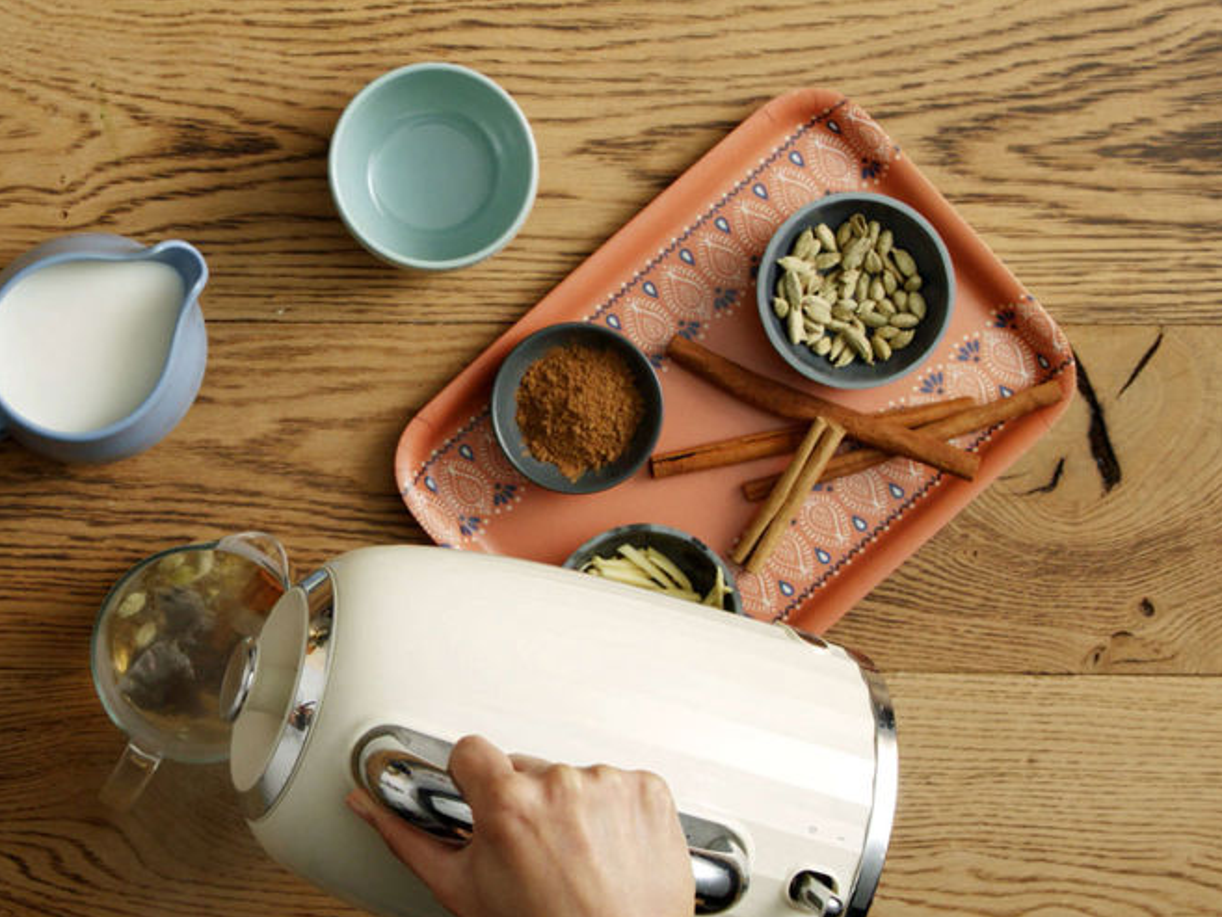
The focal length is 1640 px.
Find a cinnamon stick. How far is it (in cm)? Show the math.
Pixel: (819, 410)
Endpoints: (670, 350), (977, 471)
Apparent span = √((977 - 670)² + (471 - 350)²) = 330 px
Physical span ≈ 14.7 cm
Depth = focal length · physical span / apparent span = 1640 · 14.7 / 330 = 73.1 cm
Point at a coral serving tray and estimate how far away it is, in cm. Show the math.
Pixel: (718, 311)
Endpoints: (404, 499), (1012, 278)
Apparent span = √((1012 - 404)² + (499 - 278)²) = 647 px
Physical span ≈ 29.2 cm
Depth = focal length · physical span / apparent span = 1640 · 29.2 / 647 = 74.0 cm
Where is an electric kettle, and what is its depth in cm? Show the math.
Pixel: (573, 702)
Endpoints: (97, 627), (888, 823)
Apparent span = √((888 - 97)² + (823 - 627)²) = 815 px
Physical span ≈ 26.5 cm
Depth = focal length · physical span / apparent span = 1640 · 26.5 / 815 = 53.3 cm
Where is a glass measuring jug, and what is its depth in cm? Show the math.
Pixel: (179, 650)
Endpoints: (108, 804), (231, 534)
Apparent span = √((231 - 108)² + (804 - 534)²) = 297 px
Physical span ≈ 12.4 cm
Depth = focal length · physical span / apparent span = 1640 · 12.4 / 297 = 68.5 cm
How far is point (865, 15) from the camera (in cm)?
74.8
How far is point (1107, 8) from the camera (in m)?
0.755
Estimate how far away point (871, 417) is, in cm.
72.5
